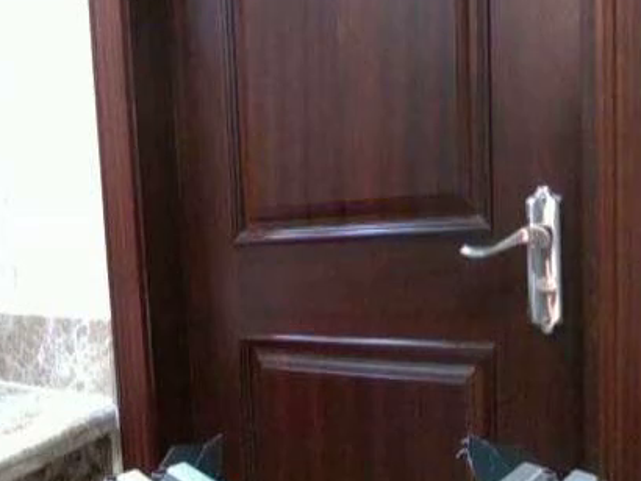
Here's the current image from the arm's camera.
the point at (254, 233) camera range: 91.4 centimetres
the point at (508, 97) camera range: 72.1 centimetres
d(the point at (508, 97), the point at (527, 183)): 9.3 centimetres
camera depth of the point at (233, 353): 94.5 centimetres
range the point at (544, 152) to the point at (46, 16): 90.6 centimetres
measured distance the point at (254, 233) to the point at (233, 353): 17.5 centimetres
the point at (46, 16) depth estimate: 99.5 centimetres
